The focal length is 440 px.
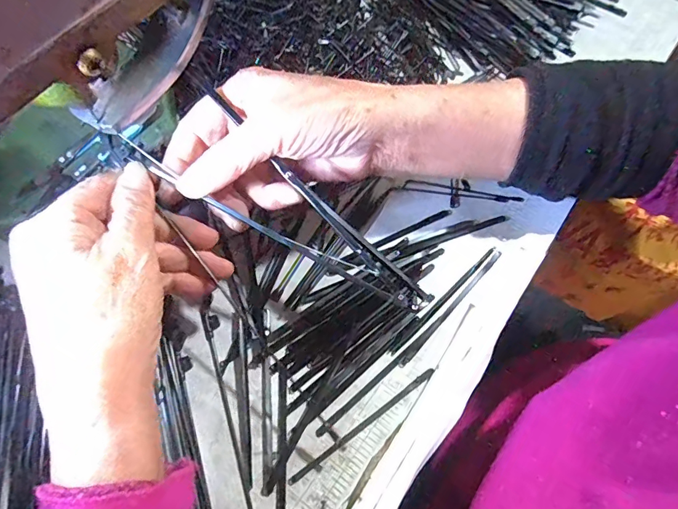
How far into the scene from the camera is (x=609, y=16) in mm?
387

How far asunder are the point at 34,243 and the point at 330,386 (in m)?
0.165

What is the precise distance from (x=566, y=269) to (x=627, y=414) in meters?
0.473

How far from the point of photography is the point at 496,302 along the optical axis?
11.16 inches

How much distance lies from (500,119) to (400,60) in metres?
0.136

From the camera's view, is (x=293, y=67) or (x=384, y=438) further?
(x=293, y=67)

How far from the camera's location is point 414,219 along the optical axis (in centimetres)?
30.4

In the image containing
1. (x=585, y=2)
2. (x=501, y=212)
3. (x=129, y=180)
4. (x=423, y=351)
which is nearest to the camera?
(x=129, y=180)

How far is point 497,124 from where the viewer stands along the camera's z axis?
0.246 metres

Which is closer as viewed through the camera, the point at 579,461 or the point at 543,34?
the point at 579,461

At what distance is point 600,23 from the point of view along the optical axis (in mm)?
384

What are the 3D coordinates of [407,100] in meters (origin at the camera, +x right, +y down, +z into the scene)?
(0.036, -0.080, 0.233)

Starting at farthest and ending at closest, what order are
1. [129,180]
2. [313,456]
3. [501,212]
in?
[501,212], [313,456], [129,180]

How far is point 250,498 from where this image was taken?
236 mm

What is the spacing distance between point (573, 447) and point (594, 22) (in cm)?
34.9

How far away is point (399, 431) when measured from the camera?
25.1 cm

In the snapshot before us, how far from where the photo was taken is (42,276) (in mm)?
179

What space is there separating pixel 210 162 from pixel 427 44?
22.6 centimetres

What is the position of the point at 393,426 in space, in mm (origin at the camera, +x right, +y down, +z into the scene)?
(31, 98, 253)

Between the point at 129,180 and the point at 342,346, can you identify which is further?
the point at 342,346

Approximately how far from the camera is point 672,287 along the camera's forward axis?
0.600m

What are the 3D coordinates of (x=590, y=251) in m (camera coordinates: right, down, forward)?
(0.344, -0.004, 0.608)

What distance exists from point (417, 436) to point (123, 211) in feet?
0.638
